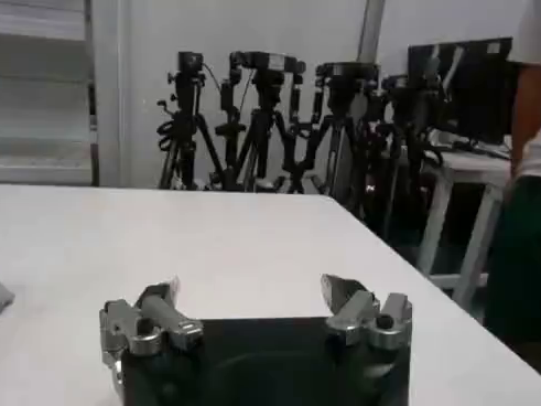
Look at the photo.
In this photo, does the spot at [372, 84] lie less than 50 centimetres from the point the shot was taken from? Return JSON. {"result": false}
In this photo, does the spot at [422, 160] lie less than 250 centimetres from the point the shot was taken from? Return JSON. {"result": true}
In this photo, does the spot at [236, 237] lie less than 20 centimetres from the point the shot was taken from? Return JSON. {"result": false}
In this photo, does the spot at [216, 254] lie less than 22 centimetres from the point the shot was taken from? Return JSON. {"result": false}
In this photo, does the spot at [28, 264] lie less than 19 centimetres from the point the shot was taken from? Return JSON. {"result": false}
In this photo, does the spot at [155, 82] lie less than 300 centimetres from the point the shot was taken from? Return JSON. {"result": true}
